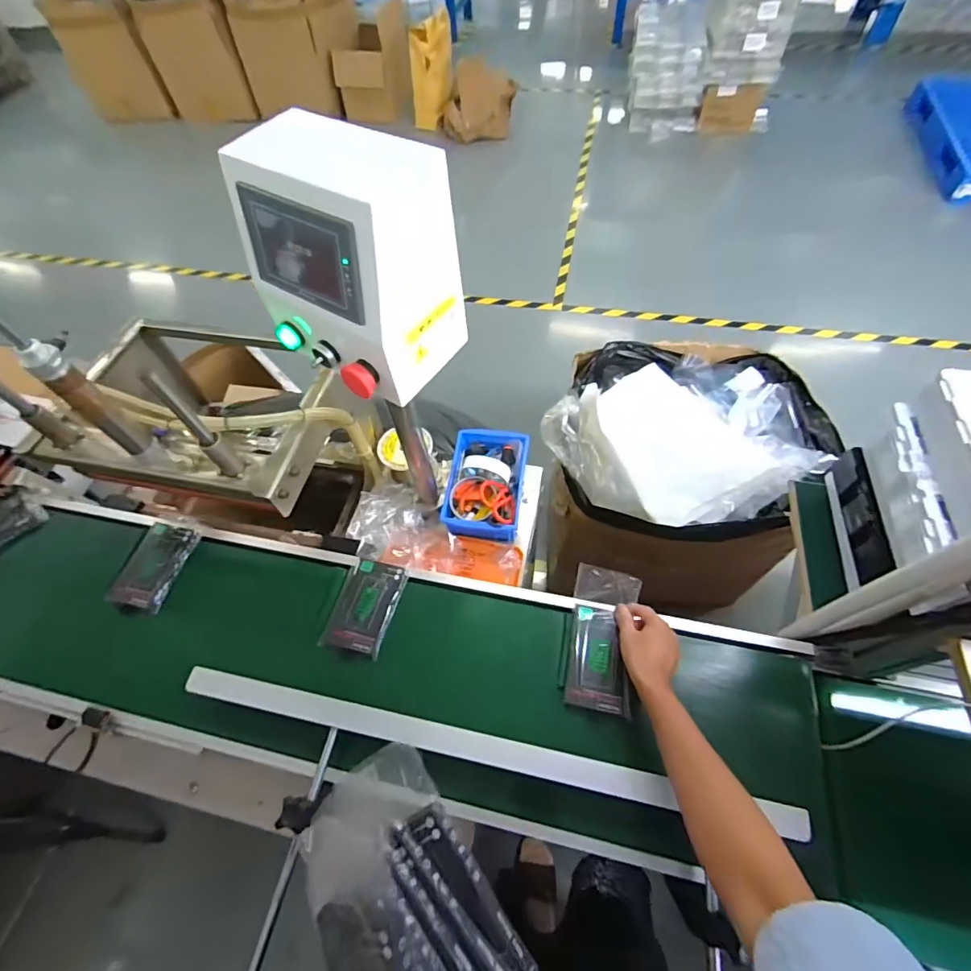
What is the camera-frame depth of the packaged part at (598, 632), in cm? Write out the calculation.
Edge pixels: (608, 569), (596, 712)
True span across the view ≈ 19.6 cm
Apparent span = √((608 − 596)² + (712 − 569)²) = 144 px
Focal length ≈ 480 px
Depth = focal length × true span ÷ apparent span = 480 × 19.6 ÷ 144 = 65.3 cm
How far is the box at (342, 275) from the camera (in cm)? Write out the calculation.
Edge pixels: (389, 133), (389, 402)
True span across the view ≈ 26.9 cm
Apparent span = 402 − 133 = 269 px
Depth = focal length × true span ÷ apparent span = 480 × 26.9 ÷ 269 = 48.0 cm
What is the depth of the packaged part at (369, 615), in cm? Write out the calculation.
Edge pixels: (383, 562), (346, 652)
True span across the view ≈ 14.7 cm
Apparent span = √((383 − 346)² + (652 − 562)²) = 97 px
Depth = focal length × true span ÷ apparent span = 480 × 14.7 ÷ 97 = 72.7 cm
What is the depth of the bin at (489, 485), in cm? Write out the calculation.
Edge pixels: (492, 429), (477, 539)
True span across the view ≈ 20.5 cm
Apparent span = √((492 − 477)² + (539 − 429)²) = 111 px
Depth = focal length × true span ÷ apparent span = 480 × 20.5 ÷ 111 = 88.6 cm
